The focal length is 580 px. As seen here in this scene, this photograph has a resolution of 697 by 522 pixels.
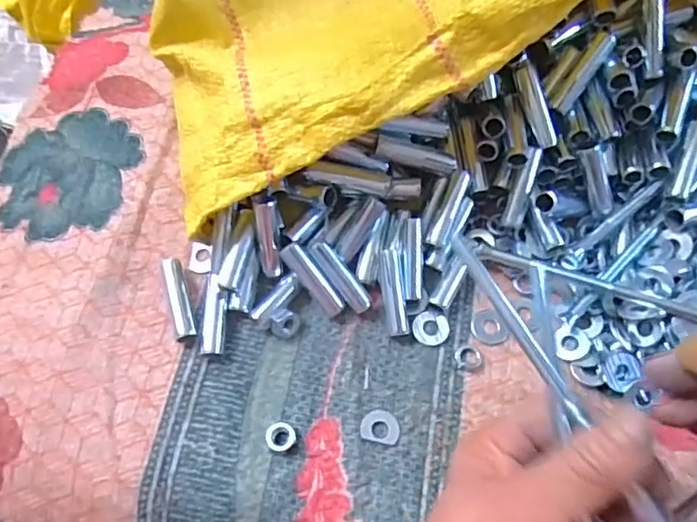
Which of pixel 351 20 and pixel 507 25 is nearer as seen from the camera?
pixel 507 25

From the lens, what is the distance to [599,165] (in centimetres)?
29.5

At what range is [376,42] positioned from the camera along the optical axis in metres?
0.268

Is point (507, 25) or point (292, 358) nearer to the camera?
point (507, 25)

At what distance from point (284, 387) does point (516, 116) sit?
7.17 inches

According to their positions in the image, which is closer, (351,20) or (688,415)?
(688,415)

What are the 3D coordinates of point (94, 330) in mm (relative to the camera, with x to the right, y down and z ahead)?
(-126, 34, 287)

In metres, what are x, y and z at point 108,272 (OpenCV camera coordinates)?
(-0.124, 0.006, 0.299)

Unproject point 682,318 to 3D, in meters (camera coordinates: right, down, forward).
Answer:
(0.162, 0.028, 0.280)

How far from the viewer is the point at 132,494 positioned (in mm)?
263

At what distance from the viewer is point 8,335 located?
288mm

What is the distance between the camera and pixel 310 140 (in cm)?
25.4

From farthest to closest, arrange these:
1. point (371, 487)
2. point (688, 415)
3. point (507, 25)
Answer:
point (371, 487) → point (507, 25) → point (688, 415)

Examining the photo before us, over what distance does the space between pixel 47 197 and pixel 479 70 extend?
0.801ft

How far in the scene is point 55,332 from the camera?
0.284 metres

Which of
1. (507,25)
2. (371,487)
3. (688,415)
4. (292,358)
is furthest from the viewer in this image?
(292,358)

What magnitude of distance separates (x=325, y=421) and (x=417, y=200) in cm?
12.5

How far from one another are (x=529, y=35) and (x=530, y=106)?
6.0 cm

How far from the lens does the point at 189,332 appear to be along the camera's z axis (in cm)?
28.6

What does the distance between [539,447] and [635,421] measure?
38 mm

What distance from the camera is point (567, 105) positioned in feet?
0.979

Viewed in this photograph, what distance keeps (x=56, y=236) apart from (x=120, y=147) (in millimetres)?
62

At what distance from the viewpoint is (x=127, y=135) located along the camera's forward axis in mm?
338
